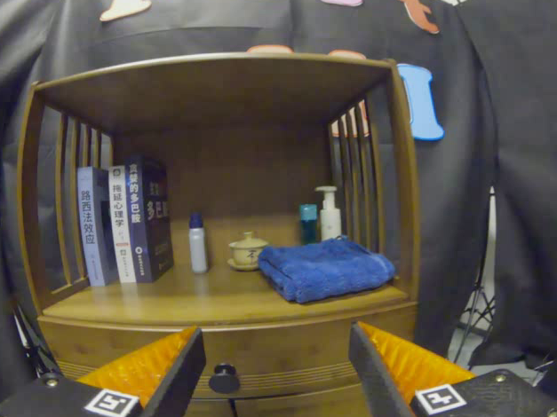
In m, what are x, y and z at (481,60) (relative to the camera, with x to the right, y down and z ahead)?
(0.863, -0.743, 0.852)

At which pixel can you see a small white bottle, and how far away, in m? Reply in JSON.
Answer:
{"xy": [197, 243], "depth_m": 0.563}

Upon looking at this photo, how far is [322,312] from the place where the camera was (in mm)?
338

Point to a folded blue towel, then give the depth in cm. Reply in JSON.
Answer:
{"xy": [326, 268], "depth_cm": 38.4}

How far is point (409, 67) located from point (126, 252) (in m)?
1.001

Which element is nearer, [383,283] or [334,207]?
[383,283]

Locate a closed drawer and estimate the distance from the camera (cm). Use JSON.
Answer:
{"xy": [273, 350], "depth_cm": 31.5}

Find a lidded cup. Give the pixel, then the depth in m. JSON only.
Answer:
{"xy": [247, 250], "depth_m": 0.555}

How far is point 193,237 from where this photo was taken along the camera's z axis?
56.2 cm

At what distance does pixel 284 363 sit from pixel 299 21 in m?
0.958

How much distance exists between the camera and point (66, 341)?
27.6cm

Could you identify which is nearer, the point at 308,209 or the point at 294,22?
the point at 308,209

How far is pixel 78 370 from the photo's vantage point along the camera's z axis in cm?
27.6

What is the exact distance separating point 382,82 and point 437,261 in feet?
2.260

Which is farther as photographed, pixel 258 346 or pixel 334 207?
pixel 334 207

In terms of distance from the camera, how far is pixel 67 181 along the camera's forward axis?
43.2 centimetres

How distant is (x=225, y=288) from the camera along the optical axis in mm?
456

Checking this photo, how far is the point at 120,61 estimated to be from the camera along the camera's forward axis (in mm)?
612

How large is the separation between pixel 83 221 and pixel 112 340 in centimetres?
27.0

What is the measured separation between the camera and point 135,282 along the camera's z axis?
0.489 metres

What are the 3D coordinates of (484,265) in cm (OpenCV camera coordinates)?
(85.1, 26.0, 95.8)
